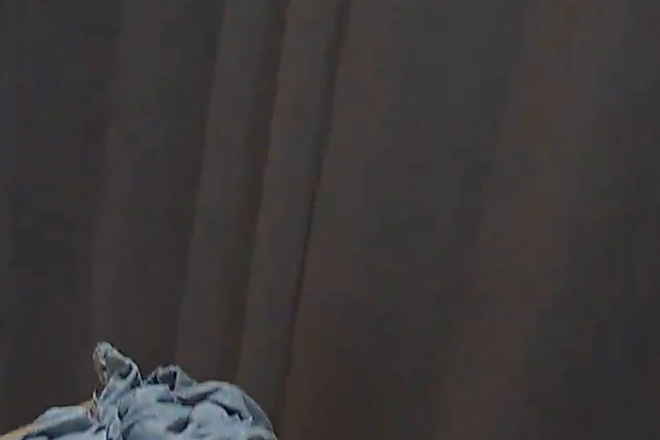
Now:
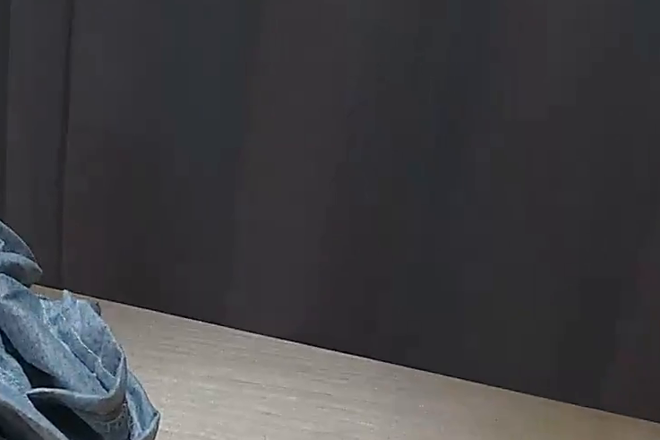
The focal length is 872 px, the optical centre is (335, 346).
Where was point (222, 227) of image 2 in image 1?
[427, 395]
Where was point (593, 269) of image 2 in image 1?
out of view
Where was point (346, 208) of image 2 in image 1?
[545, 389]
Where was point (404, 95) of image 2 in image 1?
[608, 289]
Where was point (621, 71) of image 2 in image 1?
out of view
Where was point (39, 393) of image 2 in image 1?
out of view
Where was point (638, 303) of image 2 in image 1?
out of view
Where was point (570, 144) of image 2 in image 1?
out of view
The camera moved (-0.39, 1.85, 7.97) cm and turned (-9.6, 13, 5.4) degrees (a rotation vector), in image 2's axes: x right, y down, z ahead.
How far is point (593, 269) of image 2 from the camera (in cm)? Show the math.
Match in image 1: out of view, so can't triangulate
Depth by eye ≈ 99.9 cm
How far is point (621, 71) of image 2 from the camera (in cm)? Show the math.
Match in image 1: out of view, so can't triangulate
Depth by eye ≈ 91.5 cm
